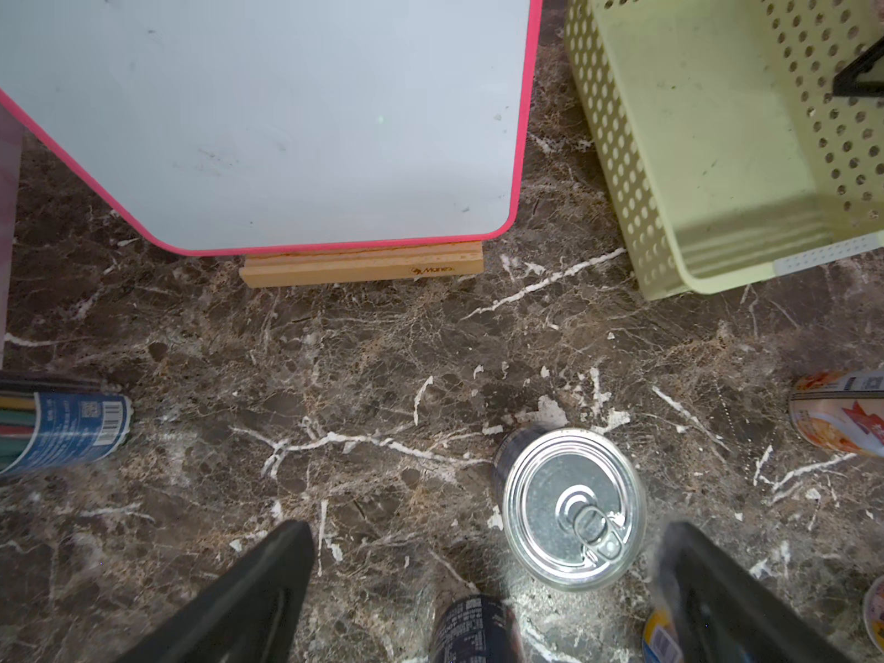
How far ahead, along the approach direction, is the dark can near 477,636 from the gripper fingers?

7.4 centimetres

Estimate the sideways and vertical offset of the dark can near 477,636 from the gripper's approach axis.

left by 0.5 centimetres, down by 19.8 centimetres

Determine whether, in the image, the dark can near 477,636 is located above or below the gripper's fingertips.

below

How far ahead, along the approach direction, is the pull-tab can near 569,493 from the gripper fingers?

9.6 centimetres

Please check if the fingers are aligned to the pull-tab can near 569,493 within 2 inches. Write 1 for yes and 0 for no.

0

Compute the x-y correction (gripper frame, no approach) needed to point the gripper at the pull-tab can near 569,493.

right by 5.1 centimetres, down by 9.5 centimetres

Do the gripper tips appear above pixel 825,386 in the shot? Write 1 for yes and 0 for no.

0

